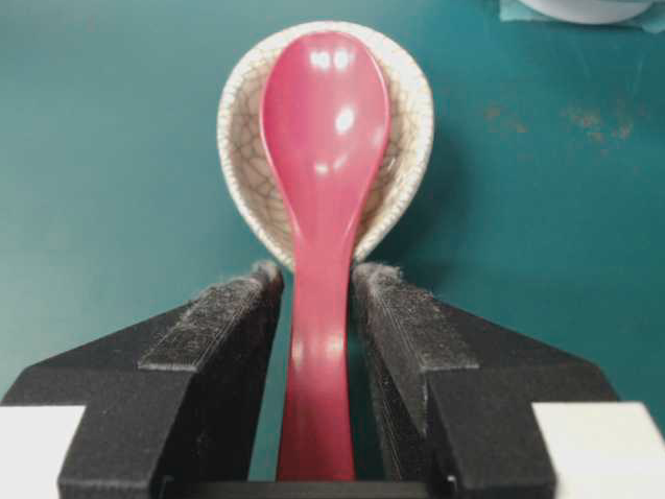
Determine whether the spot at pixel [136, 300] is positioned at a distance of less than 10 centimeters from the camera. No
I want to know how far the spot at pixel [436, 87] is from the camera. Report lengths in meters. 0.247 meters
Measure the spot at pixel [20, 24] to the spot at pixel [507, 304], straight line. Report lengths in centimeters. 21.3 centimeters
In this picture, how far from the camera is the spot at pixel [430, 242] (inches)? 8.3 inches
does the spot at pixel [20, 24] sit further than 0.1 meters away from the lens Yes
